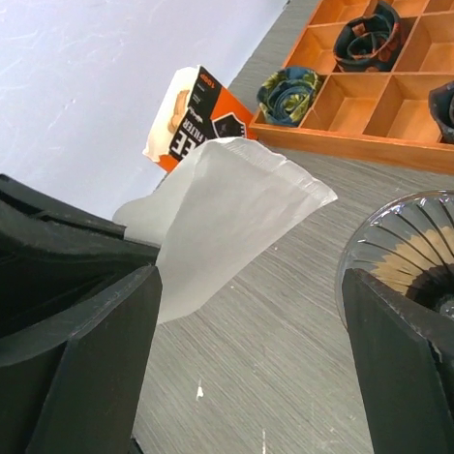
sideways alignment to the orange filter box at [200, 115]:
67 mm left.
gripper advance to level with the orange filter box:
364 mm.
